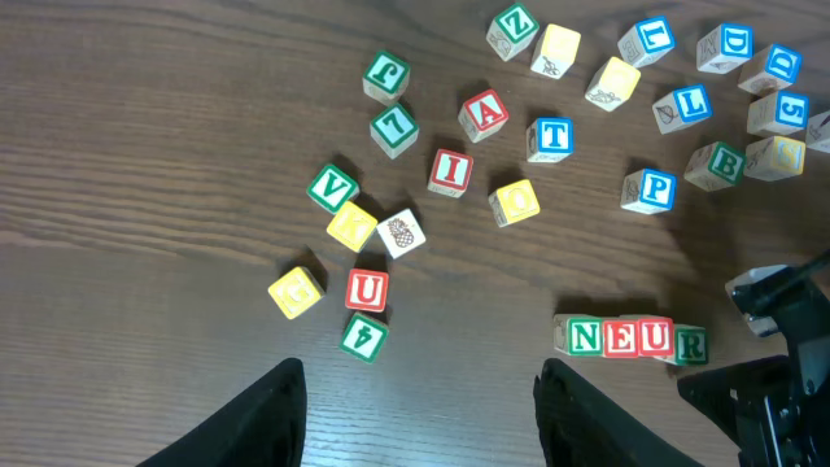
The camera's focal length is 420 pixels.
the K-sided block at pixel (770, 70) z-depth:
15 inches
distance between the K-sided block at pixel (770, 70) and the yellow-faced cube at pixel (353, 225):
16 inches
